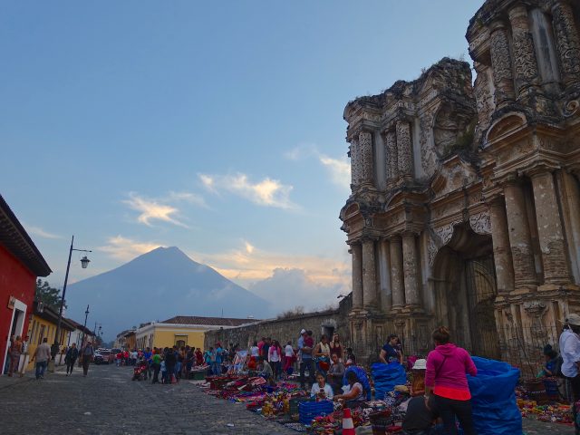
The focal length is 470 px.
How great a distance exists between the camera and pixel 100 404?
402 inches

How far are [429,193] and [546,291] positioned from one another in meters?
6.64

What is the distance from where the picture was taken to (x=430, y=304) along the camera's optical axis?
598 inches

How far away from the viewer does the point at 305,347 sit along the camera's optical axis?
43.2ft

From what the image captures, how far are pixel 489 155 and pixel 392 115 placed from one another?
619 centimetres

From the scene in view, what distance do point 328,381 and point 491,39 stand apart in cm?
1009

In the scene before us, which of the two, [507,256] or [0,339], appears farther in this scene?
[0,339]

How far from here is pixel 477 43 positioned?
1391 cm

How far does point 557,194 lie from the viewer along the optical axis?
10516 millimetres

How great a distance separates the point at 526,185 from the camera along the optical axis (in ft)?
36.8

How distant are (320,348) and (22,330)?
13.8 m

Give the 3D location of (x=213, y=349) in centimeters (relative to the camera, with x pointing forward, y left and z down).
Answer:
(2028, 334, 575)

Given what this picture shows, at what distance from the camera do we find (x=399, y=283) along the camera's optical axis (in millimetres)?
15883

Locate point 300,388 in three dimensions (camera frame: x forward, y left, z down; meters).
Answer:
(12.66, -0.28, 4.65)

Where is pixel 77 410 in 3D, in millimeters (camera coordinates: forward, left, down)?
(9062, 4139, 3769)

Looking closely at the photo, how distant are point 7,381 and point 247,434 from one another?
11.1m

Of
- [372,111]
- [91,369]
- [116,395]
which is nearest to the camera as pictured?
[116,395]

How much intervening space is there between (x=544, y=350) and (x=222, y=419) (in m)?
6.26

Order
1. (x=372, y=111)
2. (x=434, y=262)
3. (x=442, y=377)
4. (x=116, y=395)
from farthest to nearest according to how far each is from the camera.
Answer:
(x=372, y=111), (x=434, y=262), (x=116, y=395), (x=442, y=377)

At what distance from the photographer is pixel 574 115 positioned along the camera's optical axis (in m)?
10.5

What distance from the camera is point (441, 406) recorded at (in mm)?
4863

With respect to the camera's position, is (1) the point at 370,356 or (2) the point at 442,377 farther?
(1) the point at 370,356

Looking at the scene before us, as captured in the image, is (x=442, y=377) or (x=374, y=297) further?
(x=374, y=297)
